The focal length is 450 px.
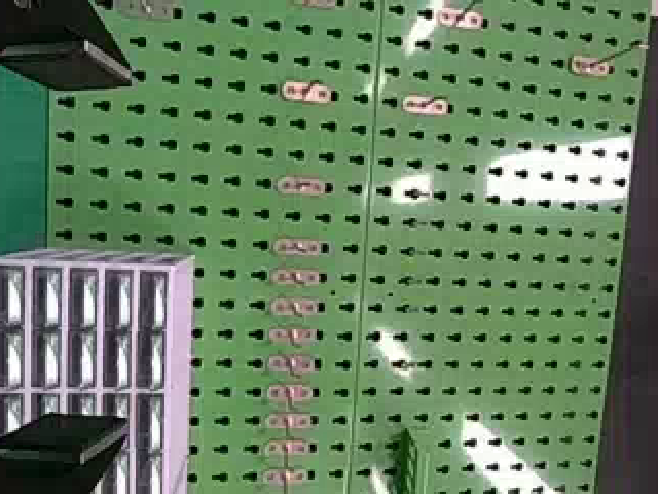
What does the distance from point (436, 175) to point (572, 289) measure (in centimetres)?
33.9

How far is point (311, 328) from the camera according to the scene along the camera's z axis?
75.0cm

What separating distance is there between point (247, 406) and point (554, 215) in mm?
636

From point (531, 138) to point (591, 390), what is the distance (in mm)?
492

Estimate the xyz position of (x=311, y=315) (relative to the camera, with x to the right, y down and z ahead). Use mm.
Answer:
(-29, 116, 748)

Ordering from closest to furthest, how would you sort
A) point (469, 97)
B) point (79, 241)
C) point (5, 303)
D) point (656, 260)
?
point (5, 303) < point (79, 241) < point (469, 97) < point (656, 260)

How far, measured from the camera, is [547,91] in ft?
2.52

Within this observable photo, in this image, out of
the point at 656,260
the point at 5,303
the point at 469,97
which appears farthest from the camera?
the point at 656,260

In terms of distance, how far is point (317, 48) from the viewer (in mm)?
715

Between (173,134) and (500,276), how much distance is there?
60.2 cm

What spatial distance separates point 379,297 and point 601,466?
65.8 centimetres

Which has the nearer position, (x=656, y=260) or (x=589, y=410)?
(x=589, y=410)

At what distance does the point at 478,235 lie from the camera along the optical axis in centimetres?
77.5

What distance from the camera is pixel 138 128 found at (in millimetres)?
690

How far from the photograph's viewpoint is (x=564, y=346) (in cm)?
81.5

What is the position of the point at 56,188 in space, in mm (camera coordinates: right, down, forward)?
(-412, -89, 681)

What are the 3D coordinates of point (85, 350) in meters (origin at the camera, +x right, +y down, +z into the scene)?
(-0.300, 0.128, 0.553)

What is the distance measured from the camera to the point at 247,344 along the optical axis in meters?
0.74

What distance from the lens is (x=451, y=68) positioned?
0.74 metres

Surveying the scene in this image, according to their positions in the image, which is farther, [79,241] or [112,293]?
[79,241]

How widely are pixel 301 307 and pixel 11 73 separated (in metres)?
0.51

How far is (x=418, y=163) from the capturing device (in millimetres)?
772

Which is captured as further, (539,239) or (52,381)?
(539,239)
